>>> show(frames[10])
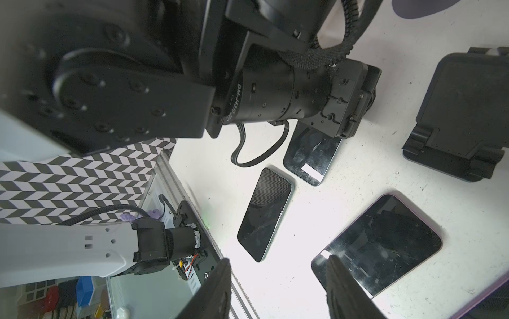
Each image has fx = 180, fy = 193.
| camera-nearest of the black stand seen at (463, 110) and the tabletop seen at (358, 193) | black stand |
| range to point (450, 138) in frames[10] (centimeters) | 16.2 |
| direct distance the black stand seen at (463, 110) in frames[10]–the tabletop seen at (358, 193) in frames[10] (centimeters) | 12.9 |
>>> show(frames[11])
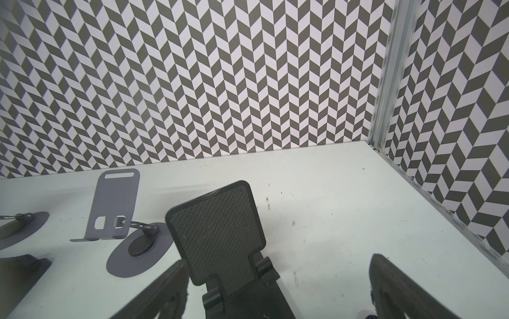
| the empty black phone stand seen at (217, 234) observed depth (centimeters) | 15.1 |
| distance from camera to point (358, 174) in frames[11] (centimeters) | 34.6 |
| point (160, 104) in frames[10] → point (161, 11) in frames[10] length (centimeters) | 3.6 |
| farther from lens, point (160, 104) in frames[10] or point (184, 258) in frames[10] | point (184, 258) in frames[10] |
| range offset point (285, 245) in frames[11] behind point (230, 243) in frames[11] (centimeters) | 8.1 |
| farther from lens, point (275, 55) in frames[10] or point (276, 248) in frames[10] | point (276, 248) in frames[10] |
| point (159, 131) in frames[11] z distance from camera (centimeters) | 46.4 |
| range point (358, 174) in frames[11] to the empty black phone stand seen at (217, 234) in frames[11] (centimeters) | 29.0 |
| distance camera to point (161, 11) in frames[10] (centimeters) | 7.5 |
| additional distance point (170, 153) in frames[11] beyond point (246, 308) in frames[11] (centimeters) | 31.7 |
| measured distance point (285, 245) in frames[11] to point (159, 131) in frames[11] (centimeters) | 43.1 |
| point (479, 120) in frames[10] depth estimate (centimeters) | 13.4 |
